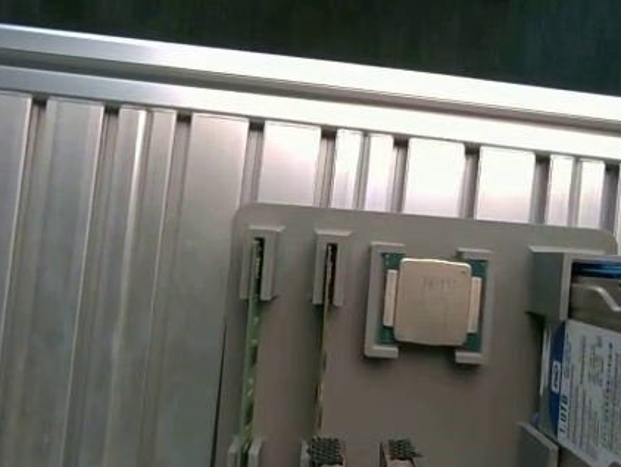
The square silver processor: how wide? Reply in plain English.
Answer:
From the image, the width of the square silver processor is estimated at 1.5 inches.
